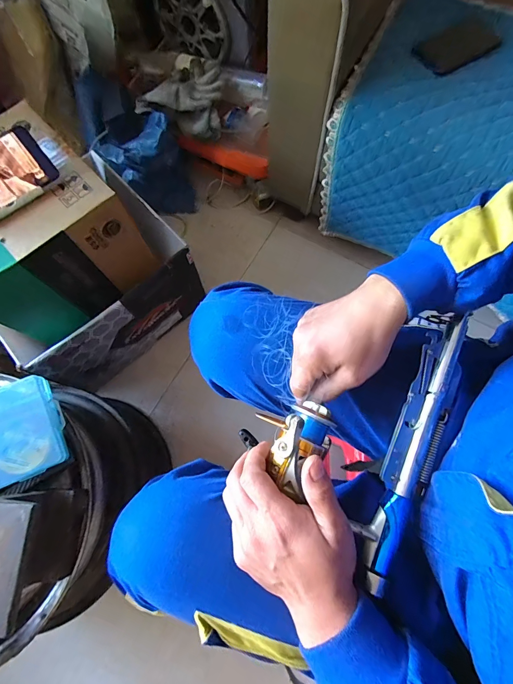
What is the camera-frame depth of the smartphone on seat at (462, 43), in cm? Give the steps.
Edge pixels: (422, 63), (492, 27)
True size across the view: about 14.4 cm
Size in the image = sqrt((492 - 422)^2 + (63 - 27)^2) = 79 px
Focal length: about 340 px
Distance from the camera = focal length * true size / size in the image = 340 * 14.4 / 79 = 62.0 cm
